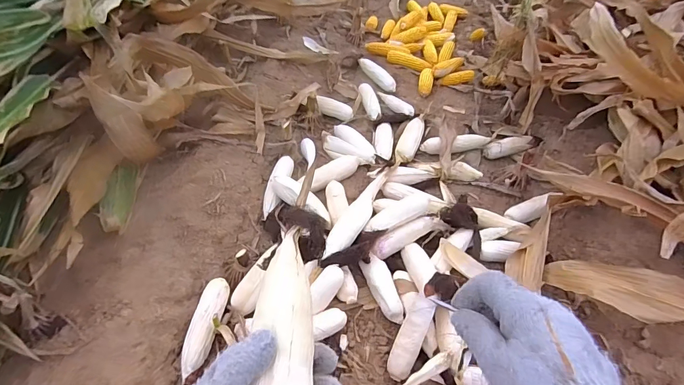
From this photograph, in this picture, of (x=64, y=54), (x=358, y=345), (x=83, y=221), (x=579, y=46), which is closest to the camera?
(x=358, y=345)

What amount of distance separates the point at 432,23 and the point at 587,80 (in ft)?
2.65

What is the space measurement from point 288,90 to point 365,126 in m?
0.31

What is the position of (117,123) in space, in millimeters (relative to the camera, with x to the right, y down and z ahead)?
(-564, -174, 969)

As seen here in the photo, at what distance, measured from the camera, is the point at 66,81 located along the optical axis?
3.189 feet

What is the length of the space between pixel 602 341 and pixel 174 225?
3.339 feet

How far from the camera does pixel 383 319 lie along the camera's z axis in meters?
0.86

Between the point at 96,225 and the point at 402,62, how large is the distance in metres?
1.21

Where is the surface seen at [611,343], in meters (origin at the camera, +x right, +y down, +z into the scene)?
(0.588, 0.329, 0.840)

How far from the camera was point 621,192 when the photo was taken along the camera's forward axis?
85.4cm

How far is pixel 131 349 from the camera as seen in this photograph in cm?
75.2

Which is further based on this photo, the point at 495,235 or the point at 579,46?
the point at 579,46

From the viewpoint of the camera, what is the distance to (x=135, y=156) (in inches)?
41.30

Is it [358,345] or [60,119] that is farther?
[60,119]

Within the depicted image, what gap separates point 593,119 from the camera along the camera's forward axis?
1.29 meters

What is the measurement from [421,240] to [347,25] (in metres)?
1.15

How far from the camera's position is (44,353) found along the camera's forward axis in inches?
29.54

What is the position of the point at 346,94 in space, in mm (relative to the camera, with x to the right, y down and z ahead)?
(18, -360, 1422)

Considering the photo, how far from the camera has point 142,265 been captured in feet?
2.84

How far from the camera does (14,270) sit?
2.724ft

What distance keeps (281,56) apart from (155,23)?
435mm

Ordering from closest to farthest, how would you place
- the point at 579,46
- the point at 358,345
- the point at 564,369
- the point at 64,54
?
1. the point at 564,369
2. the point at 358,345
3. the point at 64,54
4. the point at 579,46

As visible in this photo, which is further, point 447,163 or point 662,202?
point 447,163
